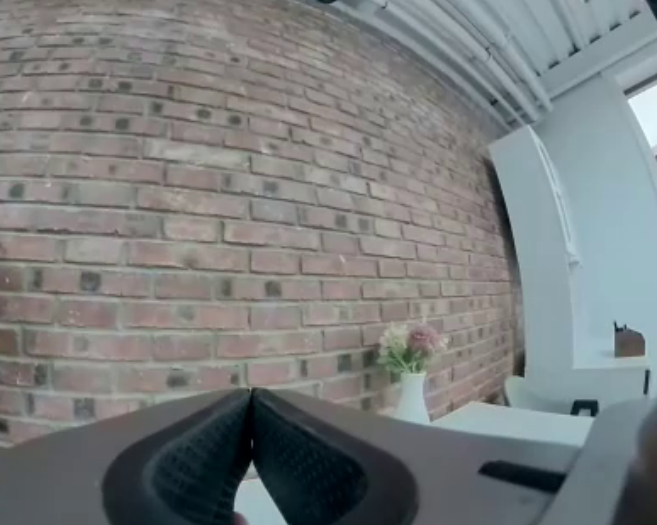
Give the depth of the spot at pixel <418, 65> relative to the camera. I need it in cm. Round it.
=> 139
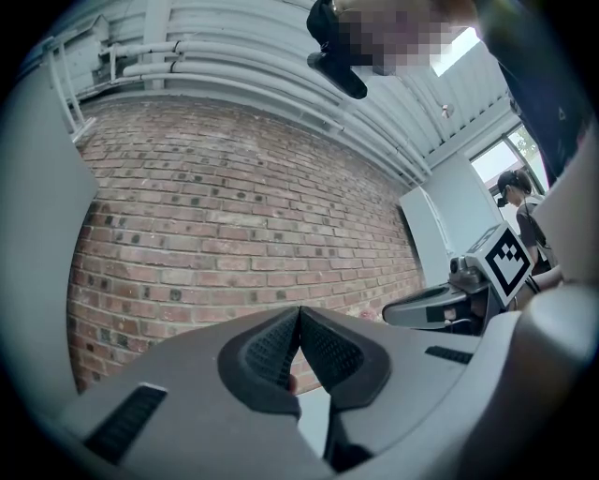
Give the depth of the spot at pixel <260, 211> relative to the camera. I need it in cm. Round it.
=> 63
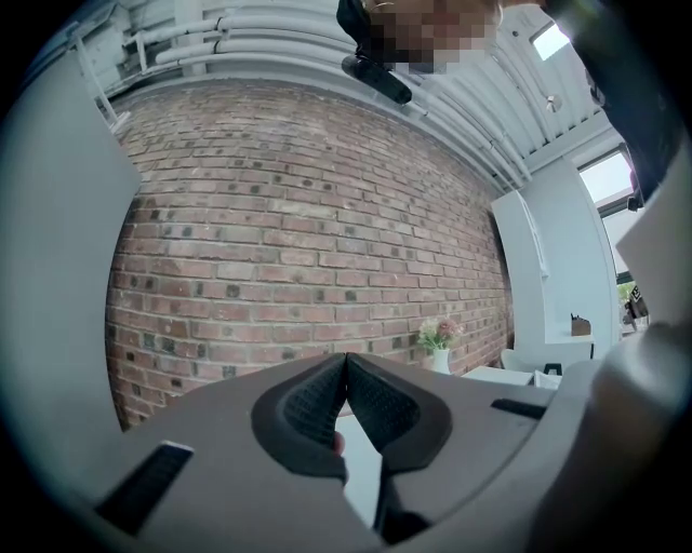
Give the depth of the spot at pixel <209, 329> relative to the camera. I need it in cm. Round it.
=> 39
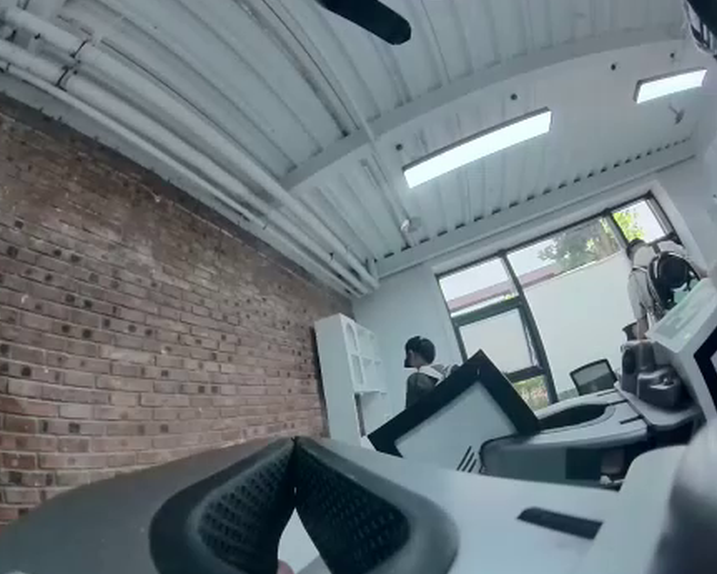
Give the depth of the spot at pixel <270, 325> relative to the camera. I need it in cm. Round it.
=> 177
